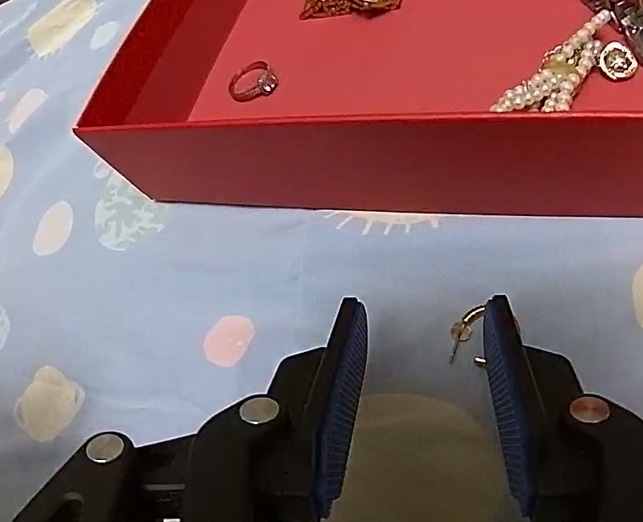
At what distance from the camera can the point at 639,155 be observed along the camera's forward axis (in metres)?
0.102

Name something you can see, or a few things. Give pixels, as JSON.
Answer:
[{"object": "pearl strand", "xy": [550, 76]}]

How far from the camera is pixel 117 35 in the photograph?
29.1 cm

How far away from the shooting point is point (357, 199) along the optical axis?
159 mm

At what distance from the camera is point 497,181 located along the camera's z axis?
129 millimetres

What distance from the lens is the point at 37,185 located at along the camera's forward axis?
0.252 m

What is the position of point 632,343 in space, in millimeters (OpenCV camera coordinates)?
(79, 24, 118)

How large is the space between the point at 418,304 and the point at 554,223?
1.79 inches

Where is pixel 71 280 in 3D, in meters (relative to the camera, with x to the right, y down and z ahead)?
(-0.109, 0.012, 0.211)

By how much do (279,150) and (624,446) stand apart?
0.112 metres

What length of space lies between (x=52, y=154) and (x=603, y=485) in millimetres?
284

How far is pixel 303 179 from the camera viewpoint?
0.155m

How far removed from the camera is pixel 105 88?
6.84 inches

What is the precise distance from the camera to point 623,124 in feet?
0.309

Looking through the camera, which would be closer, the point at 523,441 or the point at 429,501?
the point at 523,441

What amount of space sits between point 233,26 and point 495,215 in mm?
165

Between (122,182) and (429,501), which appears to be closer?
(429,501)

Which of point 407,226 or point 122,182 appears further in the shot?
point 122,182
